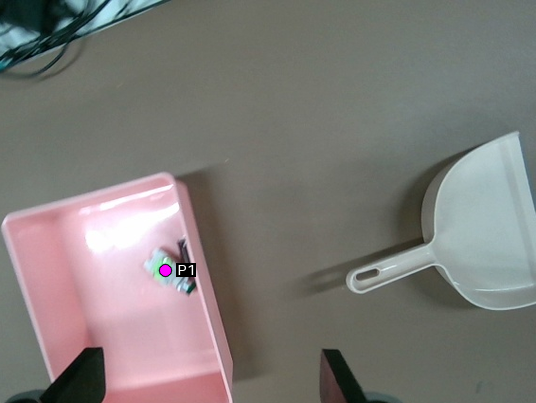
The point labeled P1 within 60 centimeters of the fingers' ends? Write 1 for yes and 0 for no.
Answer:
1
